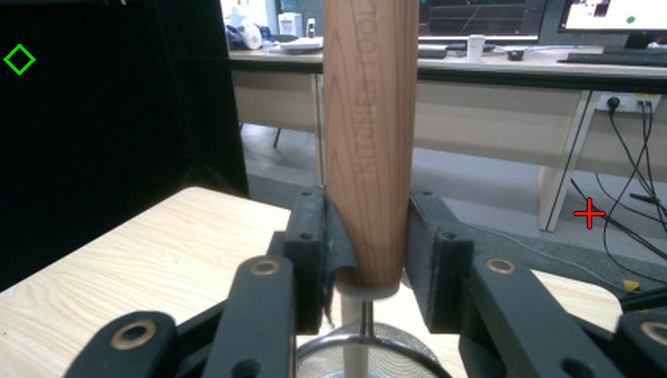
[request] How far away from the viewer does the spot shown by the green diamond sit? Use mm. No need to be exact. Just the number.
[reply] 886
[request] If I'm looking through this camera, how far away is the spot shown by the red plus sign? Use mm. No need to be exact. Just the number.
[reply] 1698
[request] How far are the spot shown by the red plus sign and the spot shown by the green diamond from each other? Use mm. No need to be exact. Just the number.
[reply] 2296
